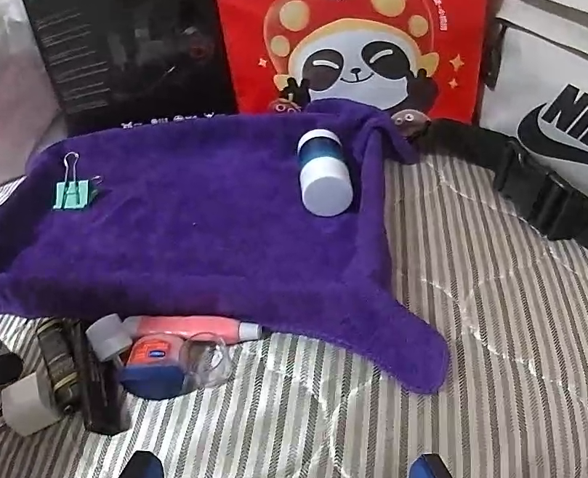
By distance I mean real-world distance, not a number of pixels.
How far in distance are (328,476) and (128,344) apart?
0.14 metres

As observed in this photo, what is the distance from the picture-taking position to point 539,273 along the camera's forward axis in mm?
275

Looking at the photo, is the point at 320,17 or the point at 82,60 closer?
the point at 320,17

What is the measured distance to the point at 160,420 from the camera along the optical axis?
22.0 centimetres

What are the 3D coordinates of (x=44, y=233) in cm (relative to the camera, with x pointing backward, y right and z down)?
(-36.6, -22.7, -1.6)

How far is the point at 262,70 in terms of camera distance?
395 mm

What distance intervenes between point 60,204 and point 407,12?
350mm

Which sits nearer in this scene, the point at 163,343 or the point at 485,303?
the point at 163,343

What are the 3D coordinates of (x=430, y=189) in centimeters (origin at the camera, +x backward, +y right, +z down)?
(-35.4, 11.1, -4.4)

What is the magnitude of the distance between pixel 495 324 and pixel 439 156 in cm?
19.3

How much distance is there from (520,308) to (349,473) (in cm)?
15.1

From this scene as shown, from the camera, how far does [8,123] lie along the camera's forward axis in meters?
0.42

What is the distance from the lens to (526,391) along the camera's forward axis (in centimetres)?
21.0

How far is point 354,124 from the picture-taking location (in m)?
0.37

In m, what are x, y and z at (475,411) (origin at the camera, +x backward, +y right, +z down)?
(-0.204, 0.095, 0.085)

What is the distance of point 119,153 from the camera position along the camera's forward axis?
42.4 cm

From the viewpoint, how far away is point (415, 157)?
379 millimetres

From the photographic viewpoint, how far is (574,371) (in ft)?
0.70

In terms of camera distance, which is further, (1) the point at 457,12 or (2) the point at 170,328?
(1) the point at 457,12

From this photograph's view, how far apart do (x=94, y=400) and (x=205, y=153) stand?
0.26m

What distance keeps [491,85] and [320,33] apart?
15.7 centimetres

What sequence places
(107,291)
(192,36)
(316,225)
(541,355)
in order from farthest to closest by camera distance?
(192,36), (316,225), (107,291), (541,355)

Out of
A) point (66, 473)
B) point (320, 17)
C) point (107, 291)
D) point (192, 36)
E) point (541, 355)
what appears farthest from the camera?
point (192, 36)
